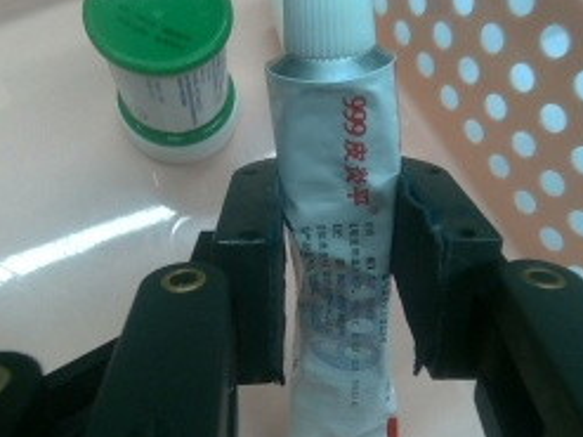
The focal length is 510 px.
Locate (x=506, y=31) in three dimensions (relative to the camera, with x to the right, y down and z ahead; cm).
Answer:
(6.2, -5.4, 14.6)

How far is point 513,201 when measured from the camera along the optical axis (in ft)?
0.571

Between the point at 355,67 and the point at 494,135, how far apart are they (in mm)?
108

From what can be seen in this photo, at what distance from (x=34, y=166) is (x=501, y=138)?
158mm

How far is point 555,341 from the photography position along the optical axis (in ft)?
0.203

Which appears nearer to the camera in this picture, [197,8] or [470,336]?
[470,336]

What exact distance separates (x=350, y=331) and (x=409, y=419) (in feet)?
0.244

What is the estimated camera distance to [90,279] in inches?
6.69

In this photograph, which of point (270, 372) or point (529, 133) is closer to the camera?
point (270, 372)

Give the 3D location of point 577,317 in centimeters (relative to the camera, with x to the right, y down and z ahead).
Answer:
(3.8, 1.3, 6.7)

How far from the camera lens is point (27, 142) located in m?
0.183

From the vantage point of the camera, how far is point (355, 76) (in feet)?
0.251

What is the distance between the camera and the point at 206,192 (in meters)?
0.182

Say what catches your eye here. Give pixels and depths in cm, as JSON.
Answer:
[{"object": "silver ointment tube", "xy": [336, 225], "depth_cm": 9.7}, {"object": "green lid", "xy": [159, 53], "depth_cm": 13.7}]

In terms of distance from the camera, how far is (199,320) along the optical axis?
68mm

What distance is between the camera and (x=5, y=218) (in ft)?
0.569

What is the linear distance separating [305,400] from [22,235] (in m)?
0.114

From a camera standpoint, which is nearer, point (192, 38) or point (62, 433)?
point (62, 433)
